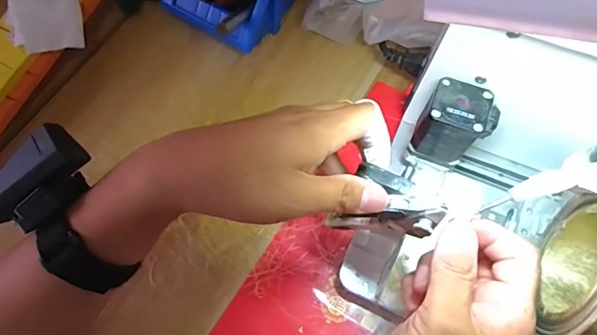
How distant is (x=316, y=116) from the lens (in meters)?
0.266

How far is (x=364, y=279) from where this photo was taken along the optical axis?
1.244 ft

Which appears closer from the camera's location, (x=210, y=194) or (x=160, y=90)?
(x=210, y=194)

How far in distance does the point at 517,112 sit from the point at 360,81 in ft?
0.572

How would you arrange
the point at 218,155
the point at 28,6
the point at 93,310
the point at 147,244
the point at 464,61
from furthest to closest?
the point at 28,6 → the point at 464,61 → the point at 93,310 → the point at 147,244 → the point at 218,155

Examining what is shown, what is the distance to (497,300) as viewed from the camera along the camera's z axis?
26.2cm

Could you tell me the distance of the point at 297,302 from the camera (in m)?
0.388

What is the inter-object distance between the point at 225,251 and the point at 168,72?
0.220 metres

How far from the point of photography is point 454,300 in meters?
0.252

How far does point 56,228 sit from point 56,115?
25.6 centimetres

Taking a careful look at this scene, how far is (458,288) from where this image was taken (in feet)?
0.837

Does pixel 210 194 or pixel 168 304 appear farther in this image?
pixel 168 304

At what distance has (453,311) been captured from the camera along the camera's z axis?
249mm

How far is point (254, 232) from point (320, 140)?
17.4 centimetres

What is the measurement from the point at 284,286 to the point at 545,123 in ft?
0.801

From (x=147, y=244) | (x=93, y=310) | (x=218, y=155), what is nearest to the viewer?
(x=218, y=155)

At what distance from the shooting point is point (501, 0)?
0.159m

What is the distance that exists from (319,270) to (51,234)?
0.232 meters

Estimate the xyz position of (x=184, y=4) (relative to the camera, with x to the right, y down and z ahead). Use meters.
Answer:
(-0.125, -0.177, 0.480)

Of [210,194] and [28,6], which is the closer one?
[210,194]

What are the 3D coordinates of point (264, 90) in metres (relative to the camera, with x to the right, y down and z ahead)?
(-0.039, -0.085, 0.493)

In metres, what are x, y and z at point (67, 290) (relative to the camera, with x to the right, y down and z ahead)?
(-0.154, 0.082, 0.279)

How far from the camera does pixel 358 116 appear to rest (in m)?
0.276
